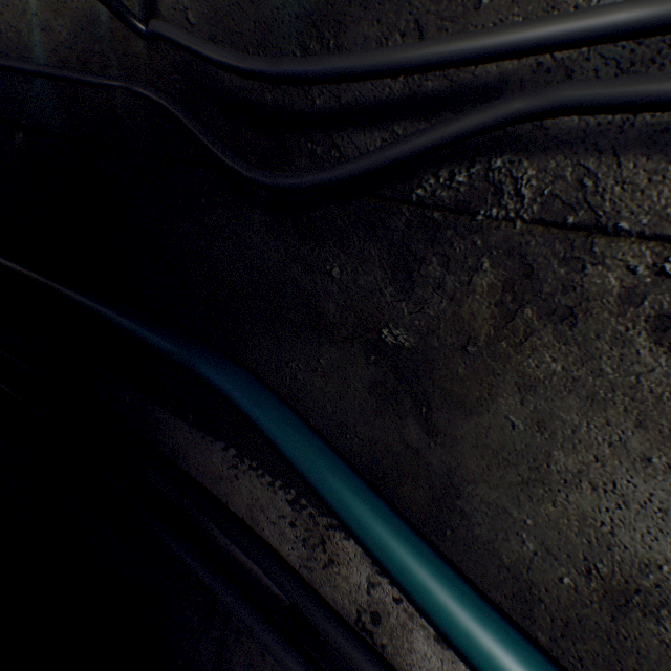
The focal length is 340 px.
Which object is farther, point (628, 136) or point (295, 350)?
point (295, 350)

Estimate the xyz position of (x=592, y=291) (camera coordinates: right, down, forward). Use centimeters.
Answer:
(48, -8, 62)

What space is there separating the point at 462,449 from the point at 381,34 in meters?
0.95

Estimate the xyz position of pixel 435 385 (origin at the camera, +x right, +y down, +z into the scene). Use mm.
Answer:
(246, 122, 825)

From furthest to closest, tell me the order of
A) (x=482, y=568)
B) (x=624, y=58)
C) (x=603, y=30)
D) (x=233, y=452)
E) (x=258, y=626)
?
(x=233, y=452)
(x=258, y=626)
(x=482, y=568)
(x=624, y=58)
(x=603, y=30)

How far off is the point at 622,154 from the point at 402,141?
37 centimetres

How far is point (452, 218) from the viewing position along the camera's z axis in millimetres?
764

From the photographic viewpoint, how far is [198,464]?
1244mm

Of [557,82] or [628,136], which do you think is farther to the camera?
[557,82]

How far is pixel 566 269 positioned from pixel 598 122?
25 centimetres

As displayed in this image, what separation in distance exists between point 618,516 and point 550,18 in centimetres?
84

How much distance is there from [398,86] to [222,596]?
141 cm

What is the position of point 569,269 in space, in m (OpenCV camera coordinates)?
(0.45, -0.13, 0.64)

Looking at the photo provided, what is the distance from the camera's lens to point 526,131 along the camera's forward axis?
646mm

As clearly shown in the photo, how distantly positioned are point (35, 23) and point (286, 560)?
2165mm

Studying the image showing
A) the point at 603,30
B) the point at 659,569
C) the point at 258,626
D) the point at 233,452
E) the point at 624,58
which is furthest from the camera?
the point at 233,452

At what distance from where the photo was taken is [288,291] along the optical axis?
3.33ft

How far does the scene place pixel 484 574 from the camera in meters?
0.76

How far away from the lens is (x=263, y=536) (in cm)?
111

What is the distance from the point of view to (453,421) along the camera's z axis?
80 cm

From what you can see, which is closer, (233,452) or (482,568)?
(482,568)

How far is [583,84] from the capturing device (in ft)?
1.65

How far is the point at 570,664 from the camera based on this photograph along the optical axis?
0.66 meters
